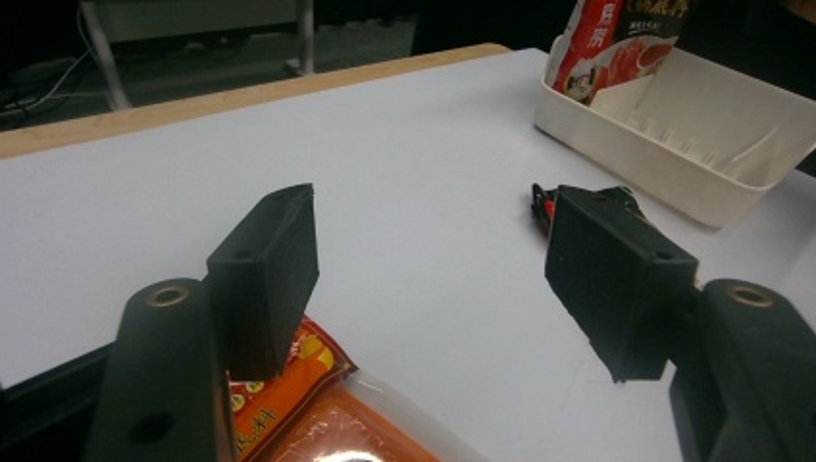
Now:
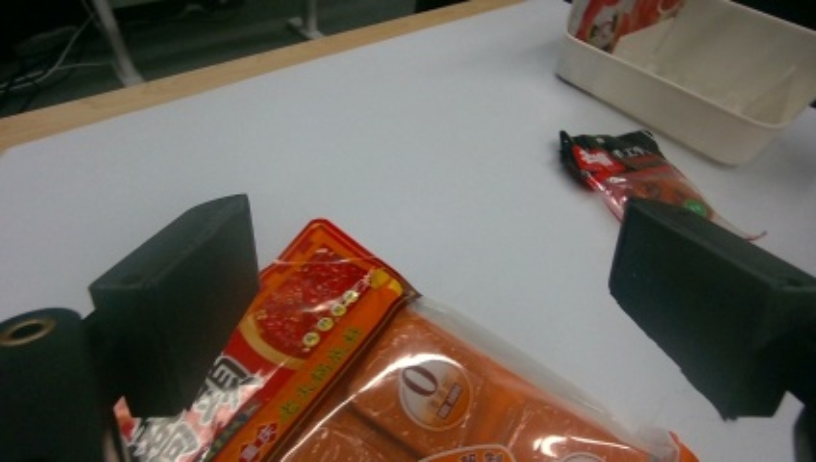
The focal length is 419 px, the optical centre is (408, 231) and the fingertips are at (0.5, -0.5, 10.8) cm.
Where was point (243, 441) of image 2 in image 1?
out of view
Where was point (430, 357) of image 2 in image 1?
[349, 454]
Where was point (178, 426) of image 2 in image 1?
out of view
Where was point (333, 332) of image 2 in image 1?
[244, 413]
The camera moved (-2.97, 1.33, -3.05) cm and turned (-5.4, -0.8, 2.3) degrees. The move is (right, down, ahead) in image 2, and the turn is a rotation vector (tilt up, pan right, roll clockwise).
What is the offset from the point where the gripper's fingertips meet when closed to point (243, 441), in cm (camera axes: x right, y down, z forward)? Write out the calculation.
In image 1: out of view, so can't triangulate
Depth by eye ~ 18.9 cm
Right of the camera = (x - centre x) * depth / focal length = (243 - 408) * 18.9 / 419 = -7.4 cm
Down from the camera = (y - centre y) * depth / focal length = (441 - 231) * 18.9 / 419 = 9.5 cm
Offset = (right, down, depth) - fingertips = (-7.4, 9.5, 18.9) - (0.5, -0.5, 10.8) = (-7.9, 10.0, 8.1) cm
Between the fingers? no
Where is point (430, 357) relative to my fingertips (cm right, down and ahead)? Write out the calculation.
In image 1: (349, 454)
Lens distortion: small
Without the rotation = (349, 454) rotated by (5.4, 0.8, -2.3) degrees = (365, 407)
Shift in x = 365 - 430 = -65 px
Pixels from centre = 365 - 408 = -43 px
Depth = (focal length * move right - pixels from centre * move ahead) / shift = (419 * (-2.97) - (-43) * (-3.05)) / (-65) = (-1244.43 - 131.15) / (-65) = -1375.58 / (-65) = 21.2 cm
Right of the camera = (x - centre x) * depth / focal length = (430 - 408) * 21.2 / 419 = 1.1 cm
Down from the camera = (y - centre y) * depth / focal length = (357 - 231) * 21.2 / 419 = 6.4 cm
Offset = (right, down, depth) - fingertips = (1.1, 6.4, 21.2) - (0.5, -0.5, 10.8) = (0.6, 6.9, 10.4) cm
Between the fingers? no
